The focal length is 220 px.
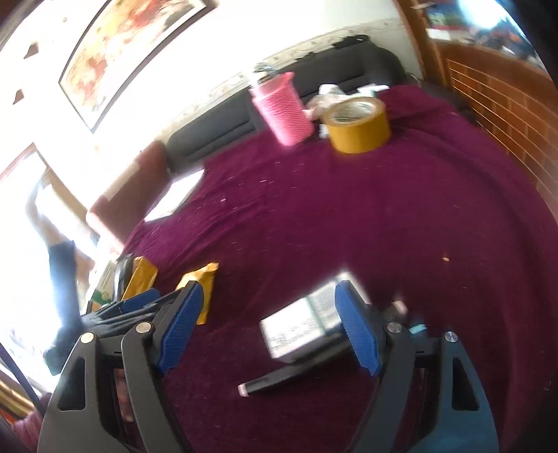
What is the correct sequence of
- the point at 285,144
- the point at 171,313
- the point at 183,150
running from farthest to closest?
the point at 183,150 → the point at 285,144 → the point at 171,313

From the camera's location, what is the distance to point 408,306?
0.146 meters

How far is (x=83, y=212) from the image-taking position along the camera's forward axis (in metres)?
2.318

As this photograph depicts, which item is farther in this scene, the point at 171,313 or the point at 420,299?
the point at 420,299

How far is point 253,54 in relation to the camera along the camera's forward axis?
1.160 metres

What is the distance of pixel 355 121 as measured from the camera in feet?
1.006

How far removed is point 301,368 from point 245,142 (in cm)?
62.6

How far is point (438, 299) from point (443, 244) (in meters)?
0.057

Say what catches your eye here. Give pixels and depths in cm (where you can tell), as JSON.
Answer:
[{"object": "dark pen", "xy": [270, 380], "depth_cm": 14.6}, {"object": "white box", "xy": [307, 322]}]

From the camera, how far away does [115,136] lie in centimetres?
169.0

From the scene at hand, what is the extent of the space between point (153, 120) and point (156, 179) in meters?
0.613

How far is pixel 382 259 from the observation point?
0.189 meters

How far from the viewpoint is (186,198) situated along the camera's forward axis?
0.561 m

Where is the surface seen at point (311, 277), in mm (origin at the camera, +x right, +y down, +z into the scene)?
(46, 51, 220)

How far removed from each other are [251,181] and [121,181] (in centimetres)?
138.4

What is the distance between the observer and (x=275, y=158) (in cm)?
45.3

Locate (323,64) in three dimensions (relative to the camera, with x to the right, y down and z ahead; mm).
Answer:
(343, -1031, 1024)

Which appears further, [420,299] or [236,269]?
[236,269]
